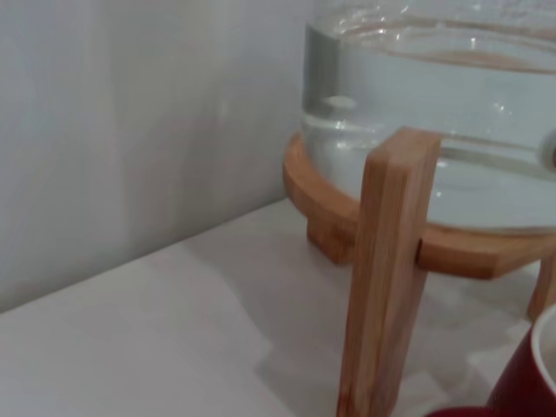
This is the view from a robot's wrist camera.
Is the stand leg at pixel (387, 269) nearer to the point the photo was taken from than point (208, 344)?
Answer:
yep
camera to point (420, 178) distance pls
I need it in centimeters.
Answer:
It's roughly 17.2cm from the lens.
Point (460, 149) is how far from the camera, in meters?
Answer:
Roughly 0.202m.
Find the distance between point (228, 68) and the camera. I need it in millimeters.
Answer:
351mm.
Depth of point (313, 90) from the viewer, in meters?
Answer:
About 0.237m.
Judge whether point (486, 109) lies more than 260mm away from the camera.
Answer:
nope
